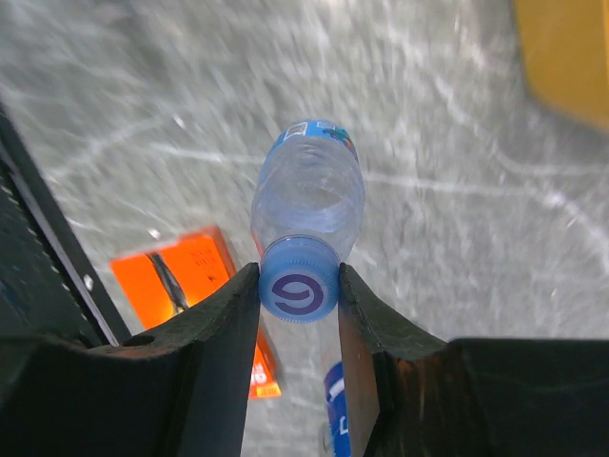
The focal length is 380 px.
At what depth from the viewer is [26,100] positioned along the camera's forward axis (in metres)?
0.297

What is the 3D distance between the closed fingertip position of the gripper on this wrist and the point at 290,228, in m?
0.033

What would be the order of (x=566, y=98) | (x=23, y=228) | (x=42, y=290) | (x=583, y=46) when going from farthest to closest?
(x=42, y=290) > (x=23, y=228) > (x=566, y=98) > (x=583, y=46)

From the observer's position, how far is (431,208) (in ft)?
1.100

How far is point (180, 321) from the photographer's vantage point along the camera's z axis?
8.8cm

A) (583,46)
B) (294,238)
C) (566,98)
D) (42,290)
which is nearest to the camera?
(294,238)

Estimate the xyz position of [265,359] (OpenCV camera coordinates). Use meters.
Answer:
(-0.047, 0.134, 0.377)

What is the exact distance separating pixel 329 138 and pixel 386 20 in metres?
0.127

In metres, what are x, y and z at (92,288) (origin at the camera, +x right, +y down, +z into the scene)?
(-0.221, 0.062, 0.375)

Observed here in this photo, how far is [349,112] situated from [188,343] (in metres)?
0.262

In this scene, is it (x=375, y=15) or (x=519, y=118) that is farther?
(x=519, y=118)

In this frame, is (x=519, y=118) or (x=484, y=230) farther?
(x=484, y=230)

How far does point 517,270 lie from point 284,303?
305 millimetres

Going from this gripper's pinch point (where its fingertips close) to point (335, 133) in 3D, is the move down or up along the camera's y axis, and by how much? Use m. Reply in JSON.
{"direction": "up", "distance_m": 0.074}

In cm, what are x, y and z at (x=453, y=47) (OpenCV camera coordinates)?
(10.8, -13.6, 28.2)

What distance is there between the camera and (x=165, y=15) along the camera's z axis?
0.896ft

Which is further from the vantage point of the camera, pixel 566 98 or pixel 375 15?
pixel 375 15

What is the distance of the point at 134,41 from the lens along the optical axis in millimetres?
280

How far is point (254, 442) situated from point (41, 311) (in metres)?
0.284

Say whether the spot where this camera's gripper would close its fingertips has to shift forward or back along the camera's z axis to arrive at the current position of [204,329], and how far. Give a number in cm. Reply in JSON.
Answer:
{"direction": "back", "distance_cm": 6.7}

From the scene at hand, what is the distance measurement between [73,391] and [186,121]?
0.293m

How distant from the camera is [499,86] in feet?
0.961

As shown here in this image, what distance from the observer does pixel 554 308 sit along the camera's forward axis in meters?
0.380

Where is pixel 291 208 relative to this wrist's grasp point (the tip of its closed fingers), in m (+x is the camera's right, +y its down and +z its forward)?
(-0.004, -0.027, 0.033)

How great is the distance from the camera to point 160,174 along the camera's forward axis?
32.1 cm

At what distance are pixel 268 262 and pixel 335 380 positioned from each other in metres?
0.165

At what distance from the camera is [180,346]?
0.223 feet
